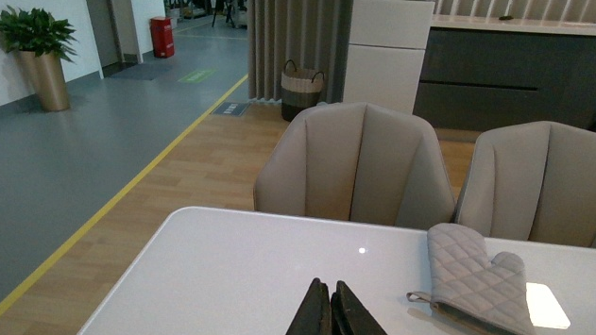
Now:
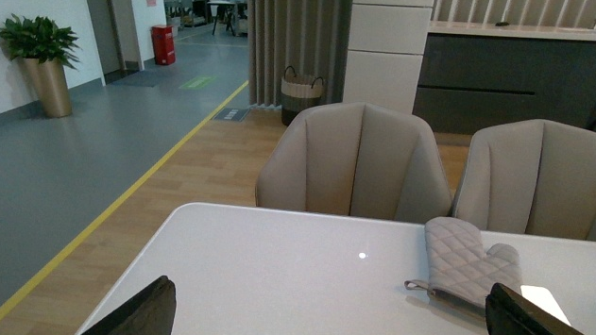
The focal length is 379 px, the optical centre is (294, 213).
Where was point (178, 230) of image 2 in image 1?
[174, 236]
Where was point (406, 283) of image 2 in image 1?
[408, 295]
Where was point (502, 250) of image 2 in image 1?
[507, 259]
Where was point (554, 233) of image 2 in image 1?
[560, 238]
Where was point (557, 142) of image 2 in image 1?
[563, 146]
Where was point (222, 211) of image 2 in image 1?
[219, 216]
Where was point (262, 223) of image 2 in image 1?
[260, 228]
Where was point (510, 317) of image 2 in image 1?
on the gripper
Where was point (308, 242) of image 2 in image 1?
[307, 249]
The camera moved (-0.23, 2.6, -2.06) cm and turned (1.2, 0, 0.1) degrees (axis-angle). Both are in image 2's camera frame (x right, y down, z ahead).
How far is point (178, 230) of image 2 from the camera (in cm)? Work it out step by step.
In image 1: (174, 236)
Lens distortion: small
Without the rotation = (174, 236) rotated by (-1.2, 0, -0.1) degrees = (174, 244)
Disparity in y = 244 − 230 = 14 px
Pixels from centre = 244 − 213 = 31 px
Depth = (focal length × move down − pixels from centre × move ahead) ÷ disparity = (379 × 2.6 − 31 × (-2.06)) ÷ 14 = (985.4 − (-63.86)) ÷ 14 = 1049.26 ÷ 14 = 74.9 cm
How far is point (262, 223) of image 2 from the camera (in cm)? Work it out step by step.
In image 1: (260, 228)
Lens distortion: small
Without the rotation = (260, 228) rotated by (-1.2, 0, -0.1) degrees = (260, 236)
Disparity in y = 236 − 223 = 13 px
Pixels from centre = 236 − 213 = 23 px
Depth = (focal length × move down − pixels from centre × move ahead) ÷ disparity = (379 × 2.6 − 23 × (-2.06)) ÷ 13 = (985.4 − (-47.38)) ÷ 13 = 1032.78 ÷ 13 = 79.4 cm
